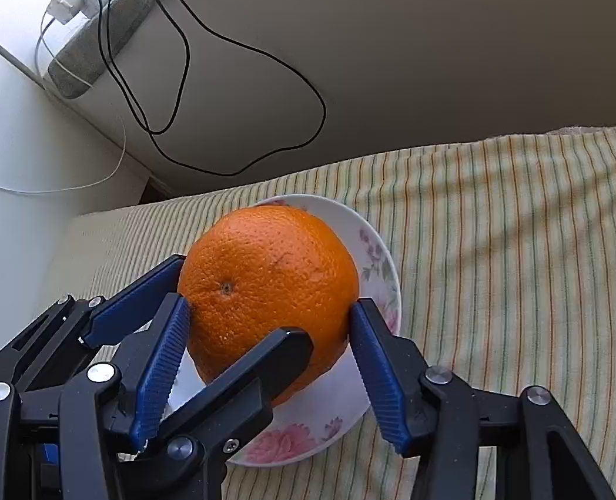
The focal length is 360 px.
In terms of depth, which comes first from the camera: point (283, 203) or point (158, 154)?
point (283, 203)
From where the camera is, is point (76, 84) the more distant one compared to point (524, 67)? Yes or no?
yes
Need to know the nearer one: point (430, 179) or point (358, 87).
point (430, 179)
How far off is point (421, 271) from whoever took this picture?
211 millimetres
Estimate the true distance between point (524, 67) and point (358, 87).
213 millimetres
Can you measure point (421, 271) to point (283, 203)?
103 millimetres
